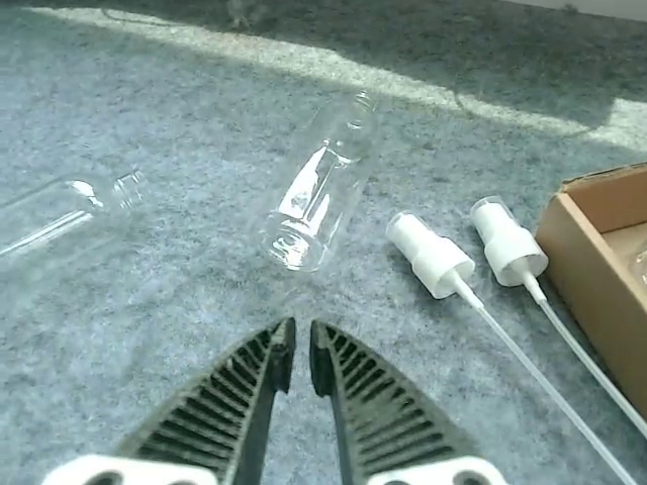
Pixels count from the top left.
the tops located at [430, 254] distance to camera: 7.8 inches.
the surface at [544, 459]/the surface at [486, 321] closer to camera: The surface at [544, 459].
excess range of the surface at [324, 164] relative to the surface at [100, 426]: 3.3 inches.
